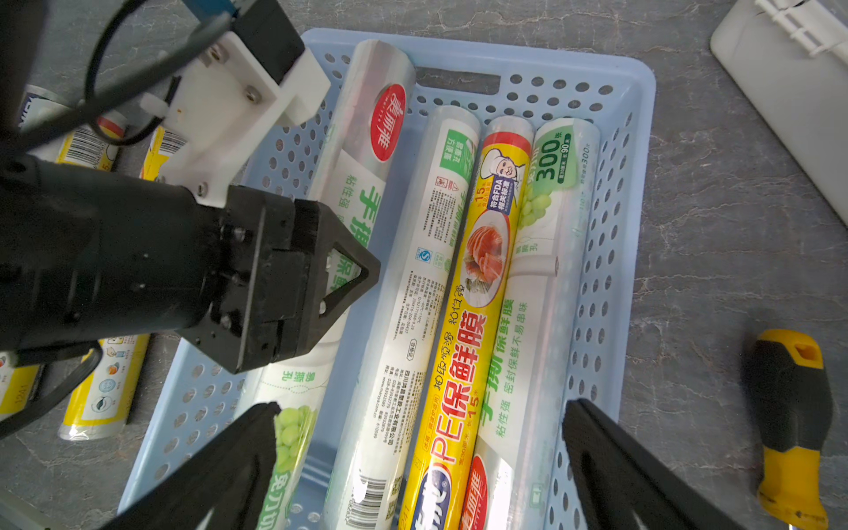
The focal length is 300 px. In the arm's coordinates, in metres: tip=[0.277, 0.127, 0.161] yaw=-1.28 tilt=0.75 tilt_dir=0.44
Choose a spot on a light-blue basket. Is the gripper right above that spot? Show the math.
Light-blue basket: at (639, 92)
Spot straight below the gripper: (442, 383)
Gap right in the picture ≈ 0.130 m
Gap up in the picture ≈ 0.168 m
Picture right, in the arm's axes = (cos(yaw), sin(yaw)) = (cos(-1.28), sin(-1.28)) = (0.287, -0.958)
Picture up, in the arm's axes = (-sin(yaw), cos(yaw)) = (0.958, 0.287)
Move = gap right × picture right + gap up × picture up = 0.130 × (0.287, -0.958) + 0.168 × (0.958, 0.287) = (0.198, -0.076) m
New position = tip + move = (0.277, 0.127) + (0.198, -0.076) = (0.475, 0.051) m
Distance to move = √(0.198² + (-0.076)²) = 0.212 m
Lined up (within 0.02 m)? 0.212 ≥ 0.02, so no
